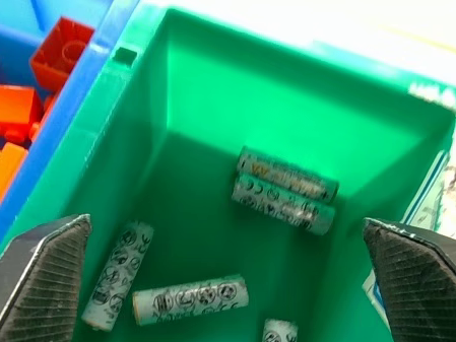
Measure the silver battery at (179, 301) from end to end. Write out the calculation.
True size ≈ 5.0 cm
Edge pixels: (134, 309), (247, 291)
Apparent size = sqrt((247 - 134)^2 + (309 - 291)^2) = 114 px
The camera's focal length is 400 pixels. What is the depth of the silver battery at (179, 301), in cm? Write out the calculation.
Distance from the camera = focal length * true size / apparent size = 400 * 5.0 / 114 = 17.5 cm
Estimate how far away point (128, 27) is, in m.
0.148
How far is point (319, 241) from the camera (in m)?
0.202
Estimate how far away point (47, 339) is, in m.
0.071
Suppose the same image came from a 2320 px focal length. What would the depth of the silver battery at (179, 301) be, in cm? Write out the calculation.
Distance from the camera = focal length * true size / apparent size = 2320 * 5.0 / 114 = 101.8 cm
